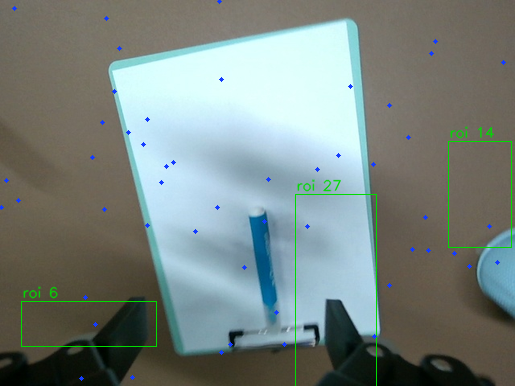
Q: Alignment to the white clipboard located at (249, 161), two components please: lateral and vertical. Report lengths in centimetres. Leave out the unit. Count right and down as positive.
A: (0.3, -7.5)
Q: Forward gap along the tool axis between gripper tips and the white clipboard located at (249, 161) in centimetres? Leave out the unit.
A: 13.7
